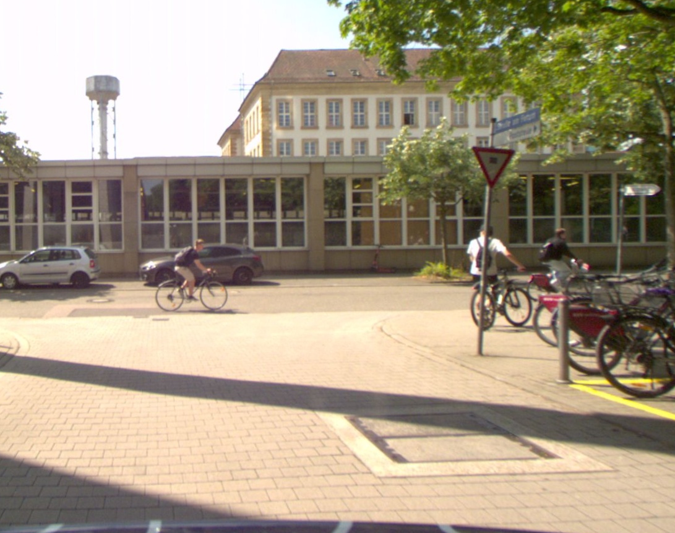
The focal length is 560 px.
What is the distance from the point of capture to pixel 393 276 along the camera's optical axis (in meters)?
25.1

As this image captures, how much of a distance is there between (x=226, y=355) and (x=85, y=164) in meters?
15.7

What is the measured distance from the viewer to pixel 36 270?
56.6 ft

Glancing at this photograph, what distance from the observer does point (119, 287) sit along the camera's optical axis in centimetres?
1890

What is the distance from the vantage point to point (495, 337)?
11.3m

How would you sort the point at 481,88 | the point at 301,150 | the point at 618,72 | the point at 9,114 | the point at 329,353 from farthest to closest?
the point at 301,150, the point at 9,114, the point at 618,72, the point at 481,88, the point at 329,353

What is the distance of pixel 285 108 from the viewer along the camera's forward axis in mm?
63191

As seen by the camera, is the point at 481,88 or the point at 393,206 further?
the point at 393,206

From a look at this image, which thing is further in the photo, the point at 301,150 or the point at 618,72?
the point at 301,150

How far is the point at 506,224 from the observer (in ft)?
86.6

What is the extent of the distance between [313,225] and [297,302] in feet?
26.6

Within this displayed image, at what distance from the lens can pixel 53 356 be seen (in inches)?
308

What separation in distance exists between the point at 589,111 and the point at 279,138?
5015 cm

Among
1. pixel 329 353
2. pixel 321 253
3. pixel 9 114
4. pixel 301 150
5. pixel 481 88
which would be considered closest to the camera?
pixel 329 353

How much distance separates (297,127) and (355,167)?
135 ft

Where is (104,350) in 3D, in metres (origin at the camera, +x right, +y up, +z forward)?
(-3.64, -1.38, 8.47)

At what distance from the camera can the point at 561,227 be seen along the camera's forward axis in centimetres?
2768

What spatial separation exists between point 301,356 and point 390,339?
7.56ft

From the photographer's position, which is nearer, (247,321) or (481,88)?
(481,88)

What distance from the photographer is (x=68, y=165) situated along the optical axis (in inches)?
813

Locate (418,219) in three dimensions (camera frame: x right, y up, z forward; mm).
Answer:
(3132, 1986, 25950)

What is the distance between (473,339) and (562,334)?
4.15 metres

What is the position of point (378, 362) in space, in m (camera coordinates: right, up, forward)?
(0.48, -1.31, 8.32)
